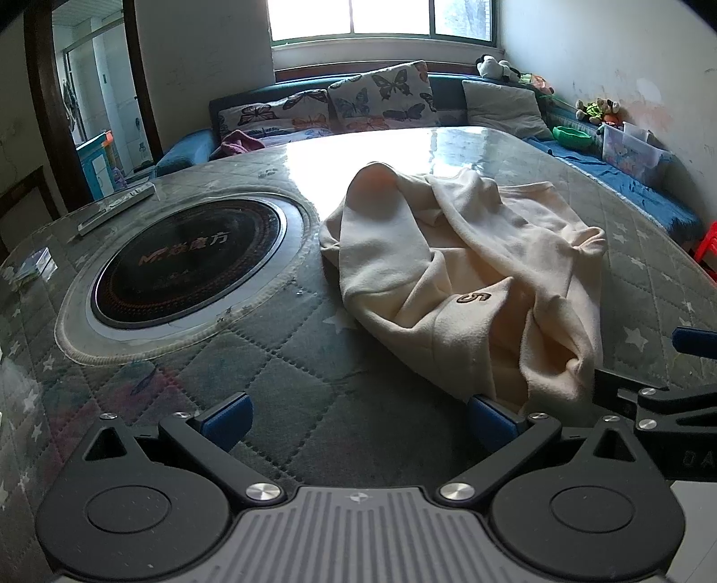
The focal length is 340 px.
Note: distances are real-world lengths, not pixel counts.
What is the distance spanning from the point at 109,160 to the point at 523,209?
378.7cm

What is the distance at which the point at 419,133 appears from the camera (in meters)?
0.585

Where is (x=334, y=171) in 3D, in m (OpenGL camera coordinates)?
(-0.038, 0.204, -0.436)

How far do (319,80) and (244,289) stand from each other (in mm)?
1884

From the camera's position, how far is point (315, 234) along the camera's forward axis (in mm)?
309

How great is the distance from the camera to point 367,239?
236 millimetres

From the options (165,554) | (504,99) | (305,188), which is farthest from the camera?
(504,99)

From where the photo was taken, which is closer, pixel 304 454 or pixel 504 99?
pixel 304 454

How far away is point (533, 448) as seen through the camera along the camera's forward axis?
7.6cm

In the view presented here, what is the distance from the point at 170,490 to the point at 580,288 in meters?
0.258

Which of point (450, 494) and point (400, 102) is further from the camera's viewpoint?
point (400, 102)

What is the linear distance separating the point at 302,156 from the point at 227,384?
0.439 m

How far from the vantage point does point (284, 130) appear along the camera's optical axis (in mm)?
1547

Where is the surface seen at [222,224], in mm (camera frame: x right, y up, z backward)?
(-164, 108, -355)

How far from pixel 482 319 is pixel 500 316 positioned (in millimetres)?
18

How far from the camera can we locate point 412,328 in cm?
17.4

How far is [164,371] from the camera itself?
199 mm

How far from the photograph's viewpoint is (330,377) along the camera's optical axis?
0.192 meters

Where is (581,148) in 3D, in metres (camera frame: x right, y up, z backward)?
(1.378, 1.048, -1.539)

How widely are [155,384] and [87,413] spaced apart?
66mm

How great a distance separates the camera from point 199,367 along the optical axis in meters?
0.201

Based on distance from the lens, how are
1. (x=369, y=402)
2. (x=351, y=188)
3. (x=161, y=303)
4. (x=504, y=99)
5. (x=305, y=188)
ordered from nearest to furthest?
(x=369, y=402) → (x=161, y=303) → (x=351, y=188) → (x=305, y=188) → (x=504, y=99)

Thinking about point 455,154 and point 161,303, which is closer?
point 161,303
